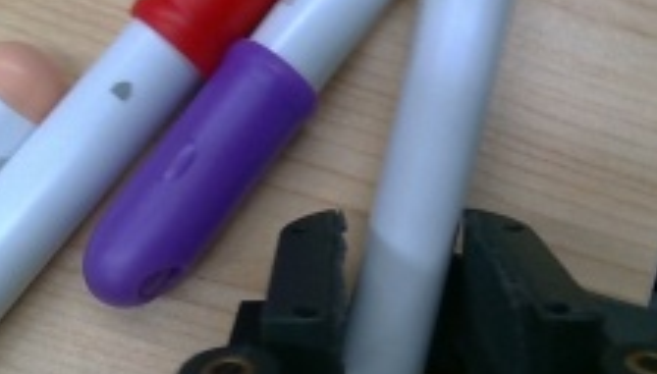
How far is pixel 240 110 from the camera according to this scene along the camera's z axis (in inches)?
4.16

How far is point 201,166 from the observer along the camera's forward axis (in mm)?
105

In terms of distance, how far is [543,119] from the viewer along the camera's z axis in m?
0.119

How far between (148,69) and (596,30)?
0.082 meters

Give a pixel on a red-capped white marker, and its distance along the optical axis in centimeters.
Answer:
(89, 131), 10.8 centimeters

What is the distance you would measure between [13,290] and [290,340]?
0.065 m

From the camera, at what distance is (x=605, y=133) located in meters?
0.119

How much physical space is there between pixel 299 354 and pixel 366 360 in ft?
0.075

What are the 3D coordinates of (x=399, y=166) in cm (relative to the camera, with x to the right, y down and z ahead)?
(1.1, -0.3, 9.9)

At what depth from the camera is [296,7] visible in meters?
0.110

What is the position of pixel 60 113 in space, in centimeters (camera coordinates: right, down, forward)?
(-4.5, -1.2, 10.9)

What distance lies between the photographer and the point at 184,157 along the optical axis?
0.105m

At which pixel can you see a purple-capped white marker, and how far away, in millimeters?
(213,151), 105 millimeters

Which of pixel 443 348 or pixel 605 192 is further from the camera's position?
pixel 605 192

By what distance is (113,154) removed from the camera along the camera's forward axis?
0.361ft

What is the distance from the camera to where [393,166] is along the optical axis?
100 mm

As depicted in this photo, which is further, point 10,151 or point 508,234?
point 10,151

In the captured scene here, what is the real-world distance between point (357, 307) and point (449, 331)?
0.015 meters
